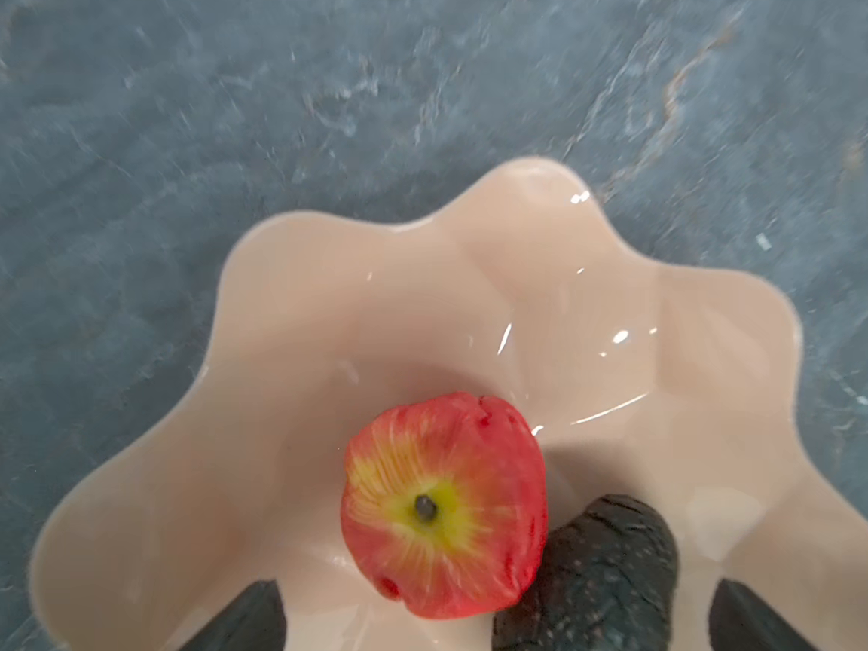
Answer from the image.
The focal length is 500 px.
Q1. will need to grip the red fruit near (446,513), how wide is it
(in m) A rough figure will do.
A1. Maybe 0.06 meters.

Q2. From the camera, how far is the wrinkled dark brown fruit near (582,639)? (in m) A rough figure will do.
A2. I'd say 0.15 meters.

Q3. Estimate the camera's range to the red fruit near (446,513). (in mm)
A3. 144 millimeters, roughly.

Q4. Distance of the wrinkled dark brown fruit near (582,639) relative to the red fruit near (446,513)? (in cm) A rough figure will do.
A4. Somewhere around 6 centimeters.

